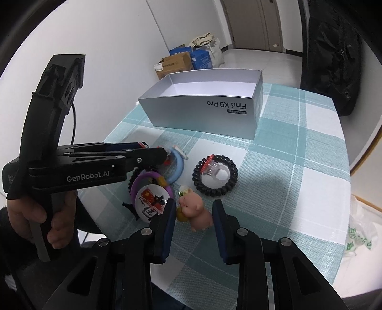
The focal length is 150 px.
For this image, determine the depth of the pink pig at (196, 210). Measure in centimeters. Roughly 10.8 centimeters from the viewpoint.
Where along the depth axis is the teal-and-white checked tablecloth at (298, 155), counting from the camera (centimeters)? Somewhere near 14.6 centimeters.
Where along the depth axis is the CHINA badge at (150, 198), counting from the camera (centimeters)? Around 14.5 centimeters.
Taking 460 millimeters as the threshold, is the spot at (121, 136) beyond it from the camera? No.
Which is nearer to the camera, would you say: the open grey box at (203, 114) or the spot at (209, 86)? That would be the open grey box at (203, 114).
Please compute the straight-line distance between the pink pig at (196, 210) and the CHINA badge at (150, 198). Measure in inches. roughly 2.3 inches
